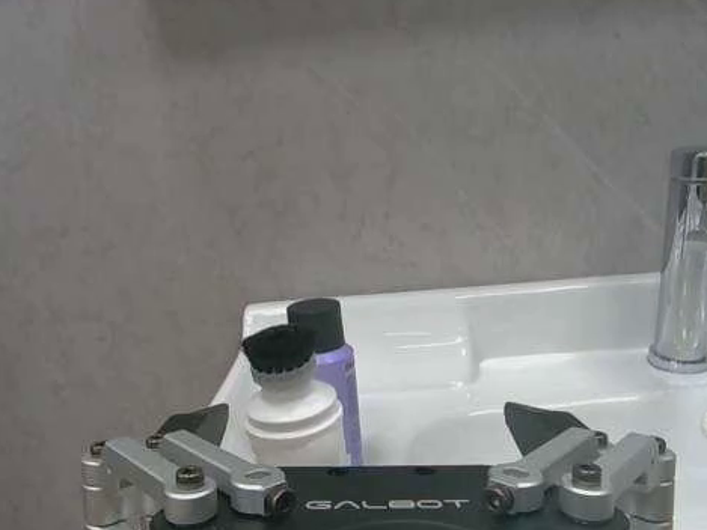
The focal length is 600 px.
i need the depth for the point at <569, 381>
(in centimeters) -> 51.4
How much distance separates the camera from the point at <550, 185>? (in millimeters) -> 562
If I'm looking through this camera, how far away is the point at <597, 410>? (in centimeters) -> 47.8
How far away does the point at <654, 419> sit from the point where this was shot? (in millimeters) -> 478
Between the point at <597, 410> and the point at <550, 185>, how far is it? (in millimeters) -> 210
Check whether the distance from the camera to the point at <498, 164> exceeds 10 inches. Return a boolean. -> True
